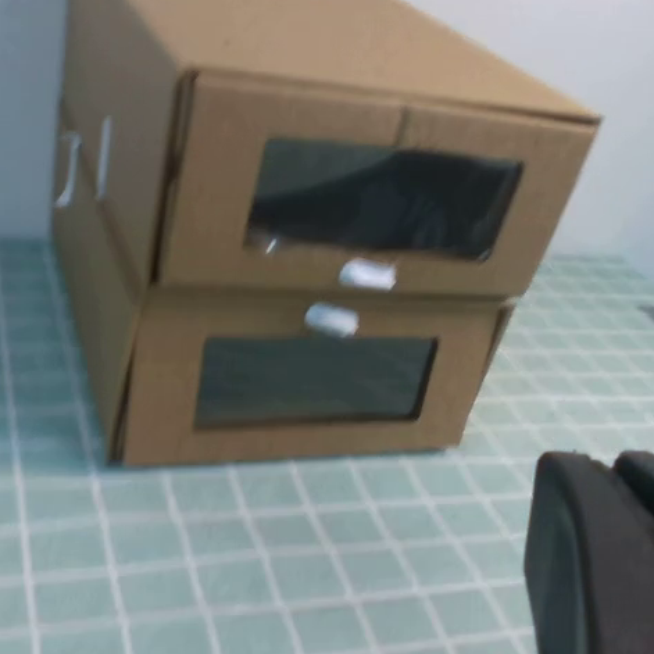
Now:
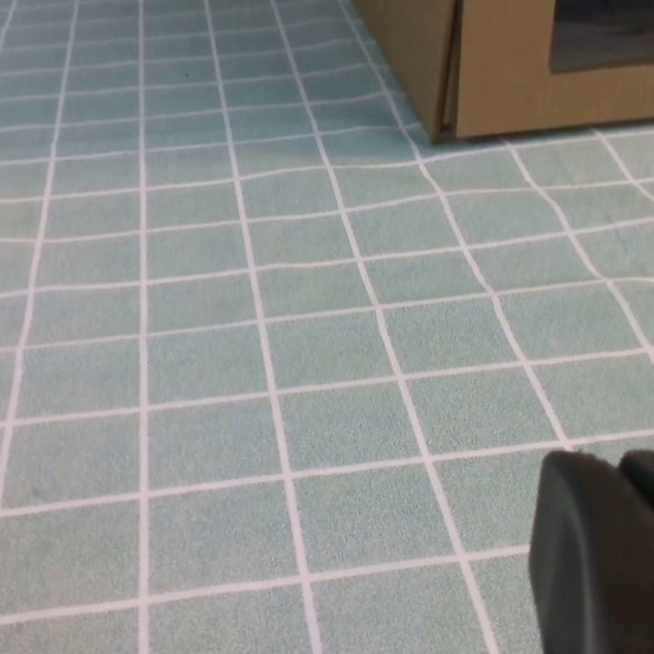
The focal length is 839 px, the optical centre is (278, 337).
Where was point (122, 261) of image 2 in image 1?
out of view
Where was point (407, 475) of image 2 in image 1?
out of view
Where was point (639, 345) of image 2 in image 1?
out of view
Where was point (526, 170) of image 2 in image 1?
[173, 498]
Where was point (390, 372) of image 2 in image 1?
out of view
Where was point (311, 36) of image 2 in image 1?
[28, 334]
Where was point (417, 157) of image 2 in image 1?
[92, 476]
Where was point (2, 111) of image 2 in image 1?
out of view
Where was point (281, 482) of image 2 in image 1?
out of view
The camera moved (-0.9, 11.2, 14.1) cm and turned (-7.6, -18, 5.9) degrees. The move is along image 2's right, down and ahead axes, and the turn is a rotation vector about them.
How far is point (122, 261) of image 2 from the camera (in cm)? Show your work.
In image 1: out of view, so can't triangulate
Depth by eye ≈ 37.1 cm
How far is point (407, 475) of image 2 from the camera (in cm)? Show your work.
In image 1: out of view, so can't triangulate
Depth by eye ≈ 27.5 cm
